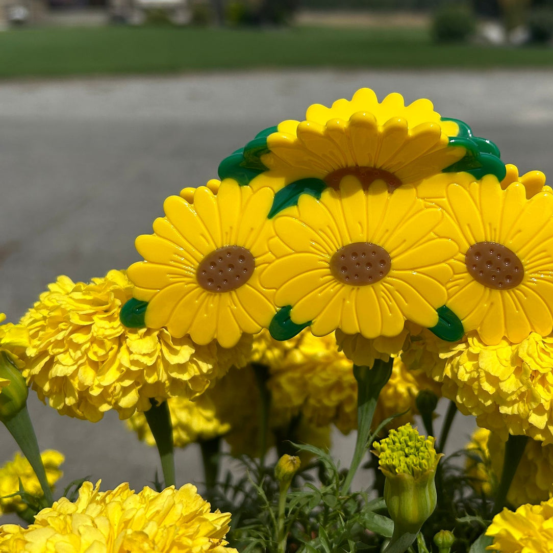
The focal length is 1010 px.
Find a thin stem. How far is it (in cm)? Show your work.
Position in the image: (366, 409)
Edge pixels: (344, 495), (377, 359)
Apparent span = √((377 - 344)² + (495 - 359)²) = 140 px
True span ≈ 4.3 cm
Depth = focal length · true span / apparent span = 1010 · 4.3 / 140 = 31.0 cm
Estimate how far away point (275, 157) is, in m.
0.294
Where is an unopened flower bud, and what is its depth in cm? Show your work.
Position in the image: (408, 477)
Edge pixels: (404, 425), (412, 531)
Apparent span = √((412 - 404)² + (531 - 425)²) = 106 px
True span ≈ 2.8 cm
Depth = focal length · true span / apparent span = 1010 · 2.8 / 106 = 26.7 cm
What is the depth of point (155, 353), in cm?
29.5
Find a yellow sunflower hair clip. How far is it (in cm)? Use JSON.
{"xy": [364, 236], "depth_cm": 29.7}
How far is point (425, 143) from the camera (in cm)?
28.2
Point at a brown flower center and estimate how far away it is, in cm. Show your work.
Position in the image: (362, 177)
Edge pixels: (323, 177), (401, 180)
Apparent span = √((401 - 323)² + (180 - 177)²) = 78 px
True span ≈ 2.3 cm
Depth = focal length · true span / apparent span = 1010 · 2.3 / 78 = 29.8 cm
